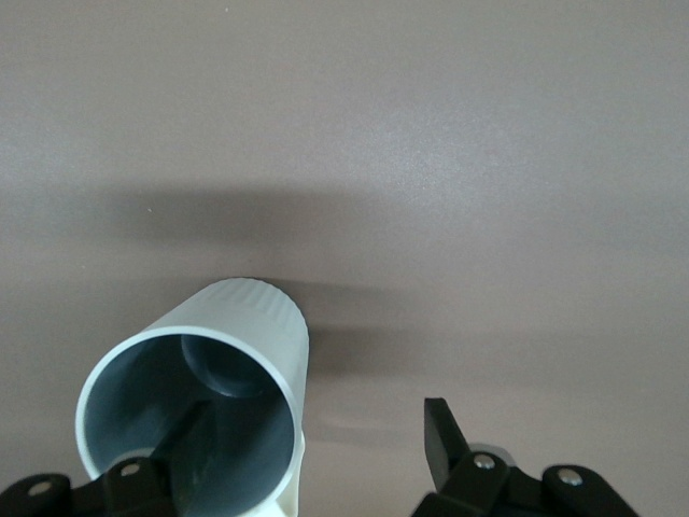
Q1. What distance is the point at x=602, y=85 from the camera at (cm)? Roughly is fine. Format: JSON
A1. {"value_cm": 22}

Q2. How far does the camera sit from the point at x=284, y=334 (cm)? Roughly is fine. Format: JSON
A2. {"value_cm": 19}

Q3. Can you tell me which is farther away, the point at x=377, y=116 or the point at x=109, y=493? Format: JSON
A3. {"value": "point at x=377, y=116"}

